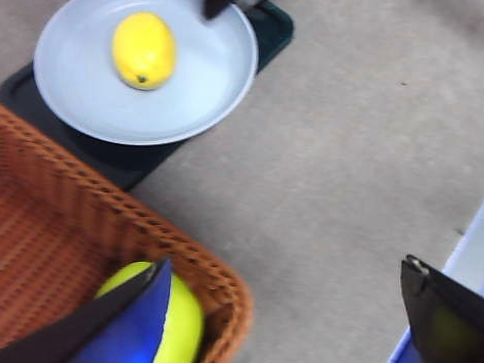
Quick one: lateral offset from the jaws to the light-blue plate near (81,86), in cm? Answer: 19.4 centimetres left.
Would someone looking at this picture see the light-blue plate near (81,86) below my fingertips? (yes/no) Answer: No.
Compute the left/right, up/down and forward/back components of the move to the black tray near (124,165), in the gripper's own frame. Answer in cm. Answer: 14.5 centimetres left, 6.2 centimetres down and 27.6 centimetres forward.
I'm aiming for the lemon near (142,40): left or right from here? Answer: Left.
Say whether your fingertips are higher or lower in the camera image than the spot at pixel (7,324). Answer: Higher.
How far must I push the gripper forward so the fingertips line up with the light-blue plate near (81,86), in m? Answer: 0.325 metres.
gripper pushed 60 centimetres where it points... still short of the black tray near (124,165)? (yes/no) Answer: No.
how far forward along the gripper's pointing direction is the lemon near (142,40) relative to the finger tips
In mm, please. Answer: 310 millimetres.
